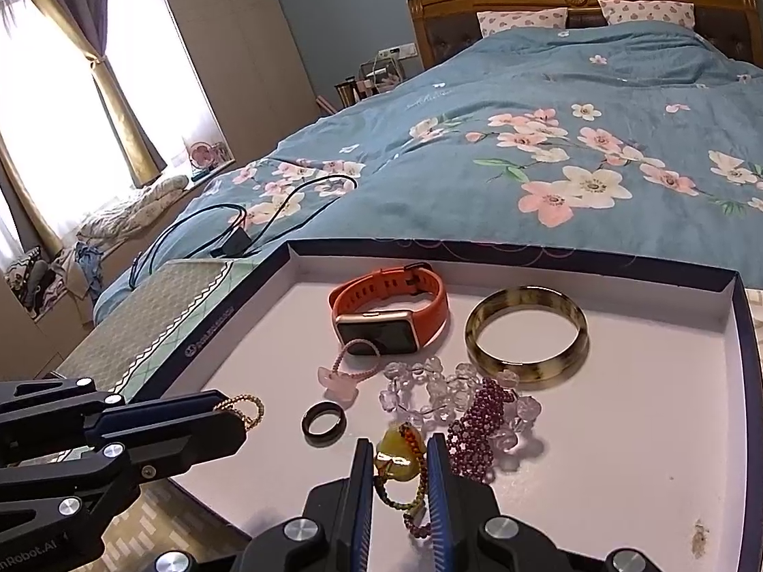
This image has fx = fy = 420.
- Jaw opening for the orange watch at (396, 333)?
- 2.4 inches
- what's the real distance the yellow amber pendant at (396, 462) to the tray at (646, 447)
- 4.1 inches
